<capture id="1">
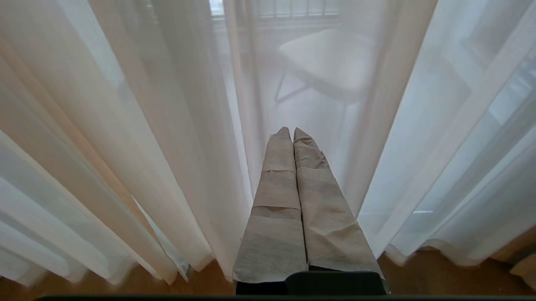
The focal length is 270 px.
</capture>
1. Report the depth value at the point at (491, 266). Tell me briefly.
Somewhere near 105.0 cm.
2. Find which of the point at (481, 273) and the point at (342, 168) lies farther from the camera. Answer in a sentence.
The point at (481, 273) is further.
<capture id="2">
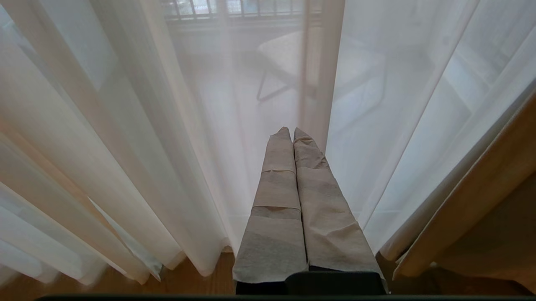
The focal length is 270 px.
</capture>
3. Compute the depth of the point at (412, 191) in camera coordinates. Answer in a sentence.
The point at (412, 191) sits about 76.6 cm away.
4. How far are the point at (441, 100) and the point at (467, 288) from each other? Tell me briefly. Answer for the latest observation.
Straight line: 85.4 cm.
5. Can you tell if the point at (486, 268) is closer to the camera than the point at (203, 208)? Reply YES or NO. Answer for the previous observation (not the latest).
NO
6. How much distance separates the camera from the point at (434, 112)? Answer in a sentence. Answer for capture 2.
The depth is 57.6 cm.
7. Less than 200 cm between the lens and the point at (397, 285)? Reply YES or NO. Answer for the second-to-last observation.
YES
